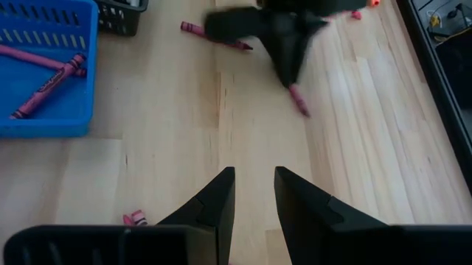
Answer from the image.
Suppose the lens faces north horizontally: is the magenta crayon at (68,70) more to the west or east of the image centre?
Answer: west
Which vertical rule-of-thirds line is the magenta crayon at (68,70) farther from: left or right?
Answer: right
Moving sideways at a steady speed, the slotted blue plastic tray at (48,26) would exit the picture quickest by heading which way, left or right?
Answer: left
